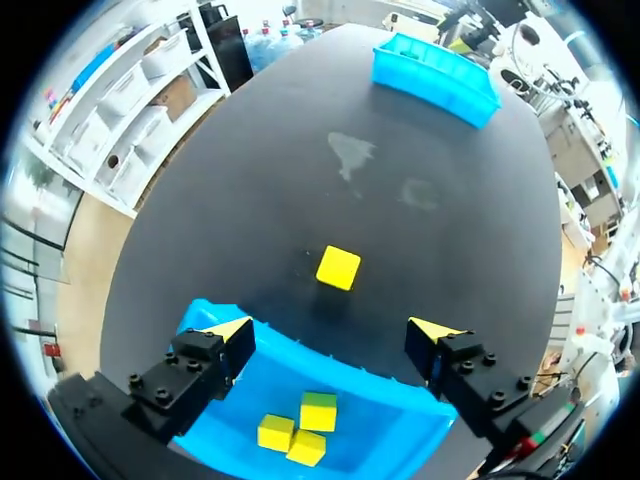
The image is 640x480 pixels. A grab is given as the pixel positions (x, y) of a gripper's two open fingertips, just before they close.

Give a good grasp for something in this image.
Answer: [[311, 261], [363, 280]]

